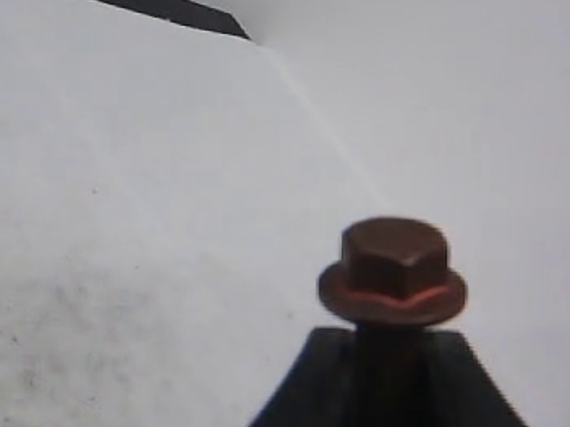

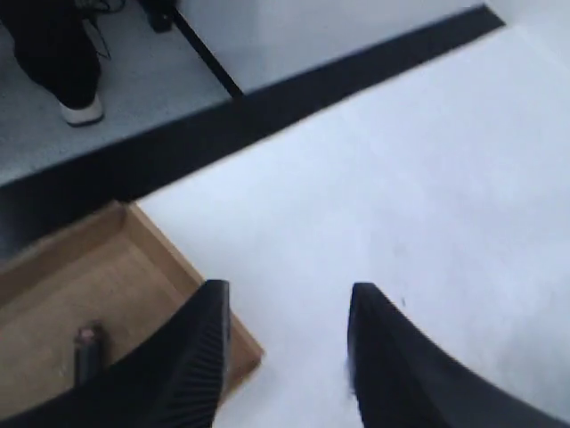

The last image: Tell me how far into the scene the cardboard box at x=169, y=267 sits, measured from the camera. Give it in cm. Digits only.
32.0

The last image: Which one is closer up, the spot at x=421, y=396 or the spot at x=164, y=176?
spot at x=421, y=396

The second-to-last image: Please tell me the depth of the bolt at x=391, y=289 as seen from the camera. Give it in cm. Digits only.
9.9

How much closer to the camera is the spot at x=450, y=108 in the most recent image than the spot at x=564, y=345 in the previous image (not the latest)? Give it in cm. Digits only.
21.2

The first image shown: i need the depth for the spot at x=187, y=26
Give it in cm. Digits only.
82.7

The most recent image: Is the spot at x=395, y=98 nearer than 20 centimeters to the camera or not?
no

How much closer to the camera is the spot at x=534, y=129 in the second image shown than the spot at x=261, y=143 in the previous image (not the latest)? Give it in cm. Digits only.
20.4

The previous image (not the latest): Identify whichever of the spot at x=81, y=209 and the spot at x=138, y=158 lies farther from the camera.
spot at x=138, y=158

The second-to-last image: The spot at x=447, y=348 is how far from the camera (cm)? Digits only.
10.7

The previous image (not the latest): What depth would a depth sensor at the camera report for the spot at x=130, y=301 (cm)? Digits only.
47.3

